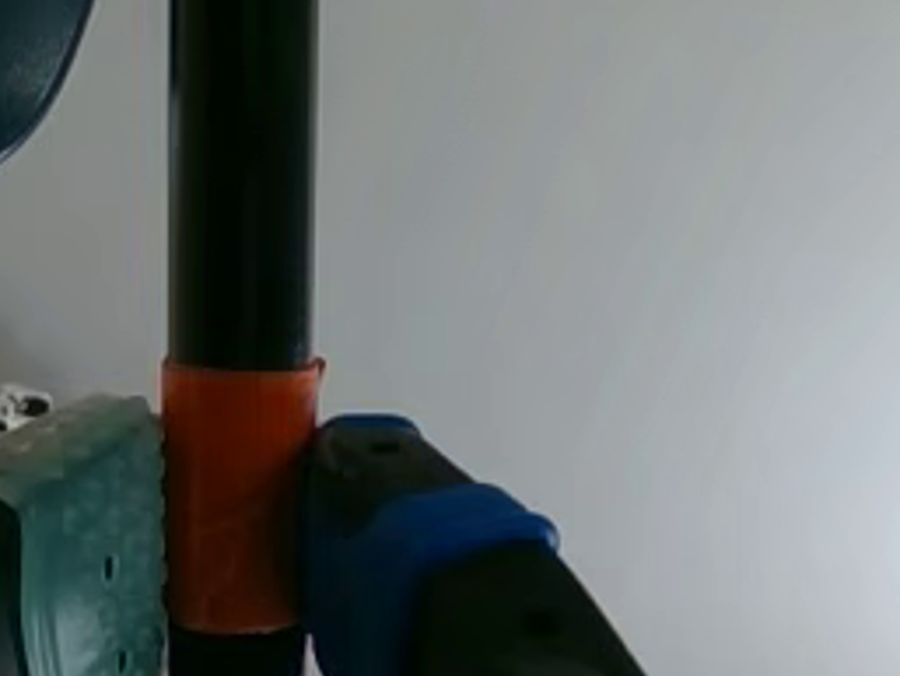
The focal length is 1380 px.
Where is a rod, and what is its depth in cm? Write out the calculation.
Position in the image: (243, 47)
Opposite edges: (162, 426), (309, 427)
Size in pixels = sqrt((309 - 162)**2 + (427 - 426)**2) = 147 px
Actual size ~ 1.3 cm
Depth = focal length * actual size / size in pixels = 1380 * 1.3 / 147 = 12.2 cm
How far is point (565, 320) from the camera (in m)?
1.56
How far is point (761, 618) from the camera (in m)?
1.89
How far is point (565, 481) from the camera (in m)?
1.75
